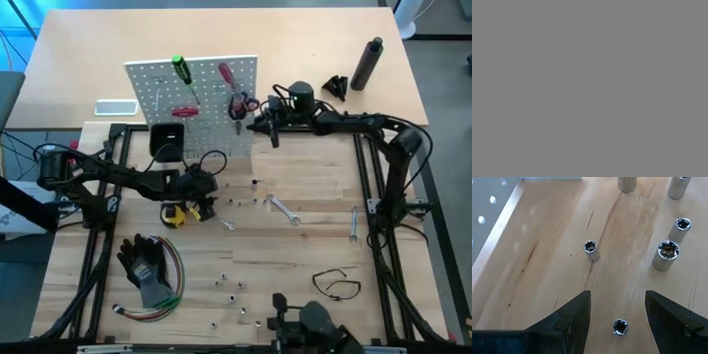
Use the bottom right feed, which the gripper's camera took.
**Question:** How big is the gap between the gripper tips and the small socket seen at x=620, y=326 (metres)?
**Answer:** 0.02 metres.

